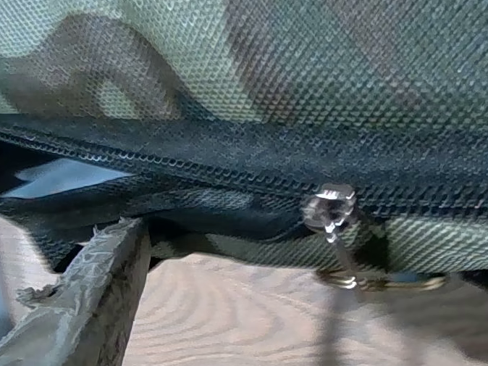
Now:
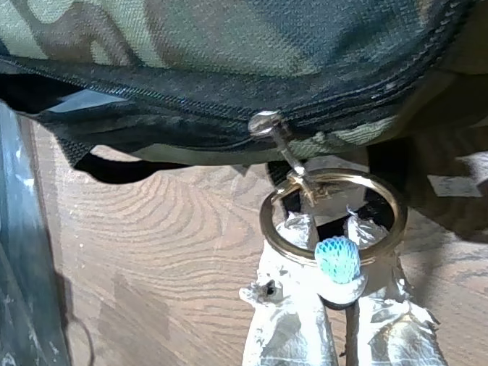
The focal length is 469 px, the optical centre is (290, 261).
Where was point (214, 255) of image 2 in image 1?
[228, 351]
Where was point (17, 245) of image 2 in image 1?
out of view
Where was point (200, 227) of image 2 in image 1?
[207, 317]
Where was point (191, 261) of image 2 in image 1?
[197, 357]
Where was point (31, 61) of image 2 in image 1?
out of view
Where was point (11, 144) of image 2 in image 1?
out of view
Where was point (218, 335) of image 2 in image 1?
out of view
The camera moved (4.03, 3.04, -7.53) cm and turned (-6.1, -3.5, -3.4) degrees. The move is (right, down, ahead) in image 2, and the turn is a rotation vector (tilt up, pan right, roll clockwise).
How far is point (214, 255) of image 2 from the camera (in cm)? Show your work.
In image 1: (228, 351)
Lens distortion: small
Without the rotation = (228, 351) rotated by (6.1, 3.5, 3.4) degrees = (254, 297)
Parallax in y = 297 - 255 = 42 px
Pixels from centre = 297 - 261 = 36 px
Depth = (focal length * move down - pixels from centre * move ahead) / parallax = (469 * 3.04 - 36 * (-7.53)) / 42 = (1425.76 - (-271.08)) / 42 = 1696.84 / 42 = 40.4 cm
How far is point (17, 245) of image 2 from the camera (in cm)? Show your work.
In image 1: out of view, so can't triangulate
Depth ~ 59.0 cm
